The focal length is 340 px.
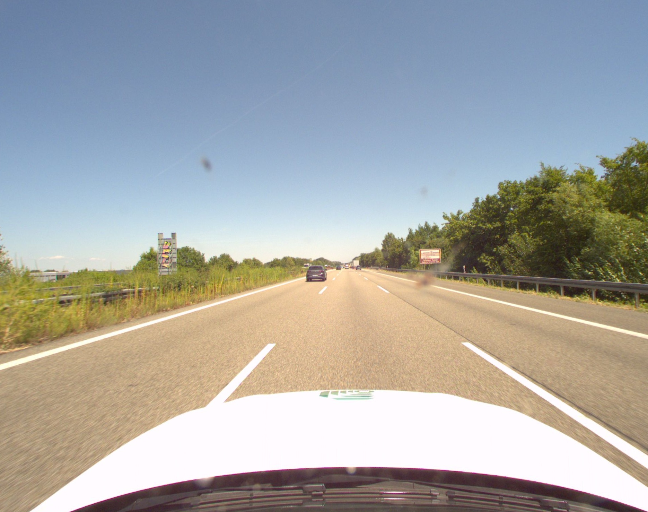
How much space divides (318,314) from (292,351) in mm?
4316

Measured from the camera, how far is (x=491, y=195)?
3084 centimetres

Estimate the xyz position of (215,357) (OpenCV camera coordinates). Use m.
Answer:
(-1.81, 1.69, 5.70)

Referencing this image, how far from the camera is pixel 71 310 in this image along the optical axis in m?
8.97

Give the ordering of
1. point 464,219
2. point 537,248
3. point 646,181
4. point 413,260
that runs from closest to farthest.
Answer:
point 646,181, point 537,248, point 464,219, point 413,260

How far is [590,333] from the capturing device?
6.76 metres

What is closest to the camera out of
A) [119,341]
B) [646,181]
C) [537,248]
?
[119,341]

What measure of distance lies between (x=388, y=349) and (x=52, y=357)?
5.82 metres

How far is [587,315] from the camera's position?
901 centimetres

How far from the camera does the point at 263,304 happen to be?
1341 centimetres

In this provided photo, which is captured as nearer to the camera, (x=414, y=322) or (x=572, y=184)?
(x=414, y=322)

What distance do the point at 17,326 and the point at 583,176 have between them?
934 inches

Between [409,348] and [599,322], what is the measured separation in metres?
5.64

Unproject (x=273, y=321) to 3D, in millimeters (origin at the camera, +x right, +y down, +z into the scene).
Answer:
(-1350, 1780, 9201)

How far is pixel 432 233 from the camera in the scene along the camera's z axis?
75197 mm

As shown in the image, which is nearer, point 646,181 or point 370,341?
point 370,341

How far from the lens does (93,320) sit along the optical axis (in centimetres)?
893

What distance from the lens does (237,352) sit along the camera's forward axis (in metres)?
5.96

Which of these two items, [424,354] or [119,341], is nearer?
[424,354]

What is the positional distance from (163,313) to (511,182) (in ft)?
109

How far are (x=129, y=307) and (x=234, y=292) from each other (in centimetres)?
917

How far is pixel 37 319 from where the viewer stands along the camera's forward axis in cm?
764

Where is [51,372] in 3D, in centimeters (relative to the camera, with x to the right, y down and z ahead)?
(-400, 170, 515)
